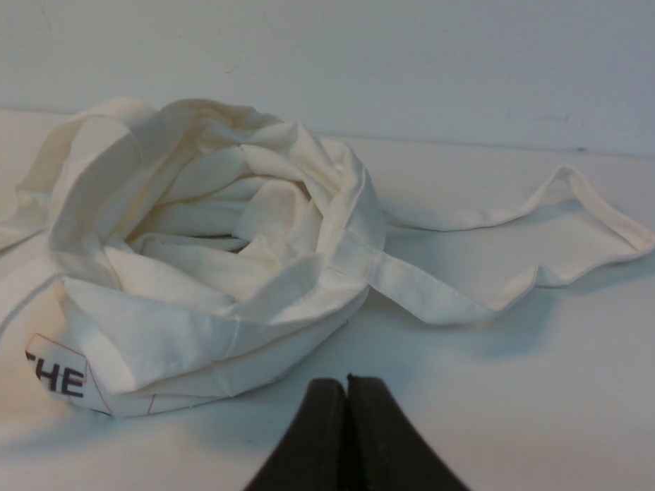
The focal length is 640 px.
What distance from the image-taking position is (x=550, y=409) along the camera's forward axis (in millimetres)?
306

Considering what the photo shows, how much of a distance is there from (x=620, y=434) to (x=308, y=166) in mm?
219

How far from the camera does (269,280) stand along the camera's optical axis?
0.958 feet

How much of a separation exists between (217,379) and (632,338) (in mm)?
226

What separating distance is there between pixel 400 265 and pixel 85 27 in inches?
13.28

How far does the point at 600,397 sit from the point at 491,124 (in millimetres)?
264

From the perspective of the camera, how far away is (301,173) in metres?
0.384

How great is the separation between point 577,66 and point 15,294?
0.412 metres

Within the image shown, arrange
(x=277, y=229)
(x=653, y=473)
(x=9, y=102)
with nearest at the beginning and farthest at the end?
(x=653, y=473) → (x=277, y=229) → (x=9, y=102)

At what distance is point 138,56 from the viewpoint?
20.01 inches

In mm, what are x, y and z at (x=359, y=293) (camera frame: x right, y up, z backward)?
(15, -23, -307)

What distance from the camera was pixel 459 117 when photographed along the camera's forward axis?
51.4 centimetres

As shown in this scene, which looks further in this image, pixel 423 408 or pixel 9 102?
pixel 9 102

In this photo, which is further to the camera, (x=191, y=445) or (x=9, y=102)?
(x=9, y=102)

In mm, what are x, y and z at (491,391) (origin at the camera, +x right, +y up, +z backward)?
(81, -72, -314)

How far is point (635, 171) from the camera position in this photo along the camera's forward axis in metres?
0.503

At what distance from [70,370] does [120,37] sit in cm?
31.5

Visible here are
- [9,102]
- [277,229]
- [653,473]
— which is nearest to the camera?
[653,473]

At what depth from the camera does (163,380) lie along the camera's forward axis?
0.861ft

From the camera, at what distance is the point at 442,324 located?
0.352m

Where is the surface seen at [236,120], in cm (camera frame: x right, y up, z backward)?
(-5.6, 7.6, -39.4)

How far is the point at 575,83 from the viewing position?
487mm

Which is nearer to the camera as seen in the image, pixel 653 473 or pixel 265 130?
pixel 653 473
